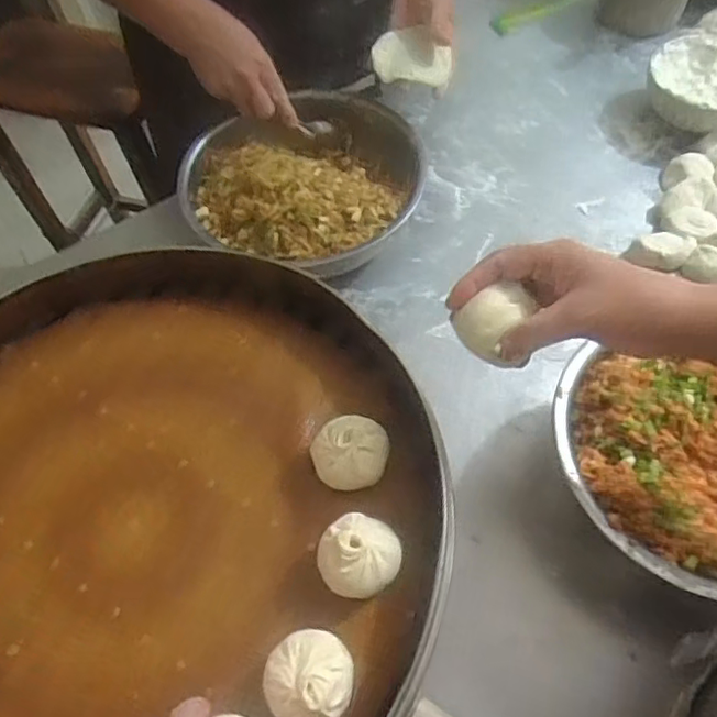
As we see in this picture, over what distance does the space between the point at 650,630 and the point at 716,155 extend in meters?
0.54

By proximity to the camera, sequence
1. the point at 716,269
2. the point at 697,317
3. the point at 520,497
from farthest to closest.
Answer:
the point at 716,269 → the point at 520,497 → the point at 697,317

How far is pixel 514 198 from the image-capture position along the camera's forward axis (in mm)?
769

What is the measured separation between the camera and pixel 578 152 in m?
0.80

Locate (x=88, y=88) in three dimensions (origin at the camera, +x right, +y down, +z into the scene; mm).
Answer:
(-443, -443, 1064)

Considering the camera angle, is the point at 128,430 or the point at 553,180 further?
the point at 553,180

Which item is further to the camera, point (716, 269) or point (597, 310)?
point (716, 269)

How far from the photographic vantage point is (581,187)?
30.24 inches

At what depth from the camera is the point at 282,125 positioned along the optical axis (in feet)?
2.44

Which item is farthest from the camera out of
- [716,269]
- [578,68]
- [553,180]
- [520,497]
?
[578,68]

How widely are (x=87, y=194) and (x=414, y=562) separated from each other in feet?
4.52

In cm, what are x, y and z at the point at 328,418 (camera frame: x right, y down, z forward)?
(-2.5, 5.0, 54.3)

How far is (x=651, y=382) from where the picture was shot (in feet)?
1.76

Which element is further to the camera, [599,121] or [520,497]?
[599,121]

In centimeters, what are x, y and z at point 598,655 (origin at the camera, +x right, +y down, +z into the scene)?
(18.7, 23.1, 50.4)

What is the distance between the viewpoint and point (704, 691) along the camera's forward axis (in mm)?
377

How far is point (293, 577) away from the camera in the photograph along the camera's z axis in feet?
1.60

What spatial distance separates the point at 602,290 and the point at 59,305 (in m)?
0.48

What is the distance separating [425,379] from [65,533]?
1.137ft

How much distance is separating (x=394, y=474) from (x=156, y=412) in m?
0.22

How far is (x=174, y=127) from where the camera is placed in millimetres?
956

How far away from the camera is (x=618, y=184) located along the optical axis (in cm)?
76.8

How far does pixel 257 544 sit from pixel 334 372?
0.16 m
